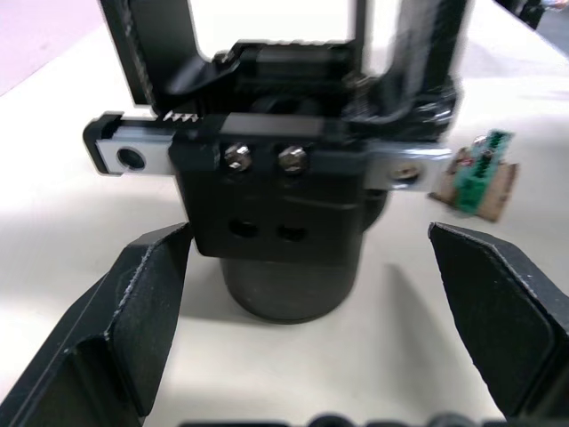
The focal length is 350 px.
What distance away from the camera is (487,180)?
131 millimetres

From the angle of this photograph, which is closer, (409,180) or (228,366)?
(409,180)

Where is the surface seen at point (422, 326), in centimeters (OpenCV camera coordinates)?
(4.1, 3.3, 10.1)

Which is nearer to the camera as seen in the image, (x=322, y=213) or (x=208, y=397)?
(x=322, y=213)

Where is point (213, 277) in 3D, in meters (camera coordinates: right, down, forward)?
(-0.023, 0.022, 0.115)

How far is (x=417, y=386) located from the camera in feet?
0.292

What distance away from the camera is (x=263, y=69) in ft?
0.271

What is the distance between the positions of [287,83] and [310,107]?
0.012 meters

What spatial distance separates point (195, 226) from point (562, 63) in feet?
0.971

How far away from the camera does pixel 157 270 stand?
7.5 centimetres

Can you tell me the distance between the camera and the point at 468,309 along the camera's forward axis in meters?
0.079

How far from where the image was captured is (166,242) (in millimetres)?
81

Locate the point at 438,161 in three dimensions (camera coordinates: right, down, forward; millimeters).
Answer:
(28, -9, 63)

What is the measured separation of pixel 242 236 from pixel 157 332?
0.091ft

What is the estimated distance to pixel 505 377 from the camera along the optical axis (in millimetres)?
66

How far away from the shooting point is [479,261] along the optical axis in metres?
0.075

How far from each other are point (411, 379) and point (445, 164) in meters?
0.060

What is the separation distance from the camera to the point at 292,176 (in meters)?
0.061

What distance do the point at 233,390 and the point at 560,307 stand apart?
0.076 metres

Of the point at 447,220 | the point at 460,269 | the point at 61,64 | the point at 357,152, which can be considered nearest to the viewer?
the point at 357,152

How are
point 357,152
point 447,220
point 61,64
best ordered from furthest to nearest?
point 61,64 > point 447,220 > point 357,152

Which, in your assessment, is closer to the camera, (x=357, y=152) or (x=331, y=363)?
(x=357, y=152)

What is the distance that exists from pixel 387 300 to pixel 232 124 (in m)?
0.075
